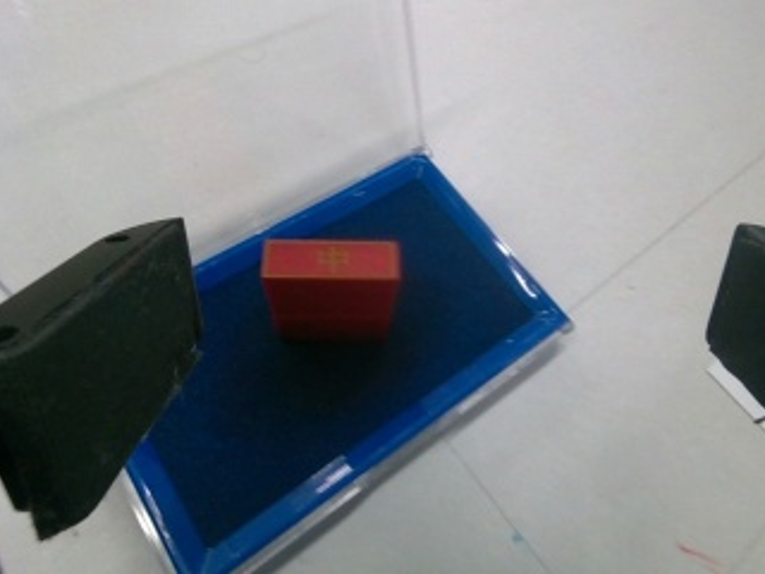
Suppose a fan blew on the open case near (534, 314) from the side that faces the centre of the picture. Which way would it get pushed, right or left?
Right.
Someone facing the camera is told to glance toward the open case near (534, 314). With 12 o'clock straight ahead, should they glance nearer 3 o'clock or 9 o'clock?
9 o'clock.
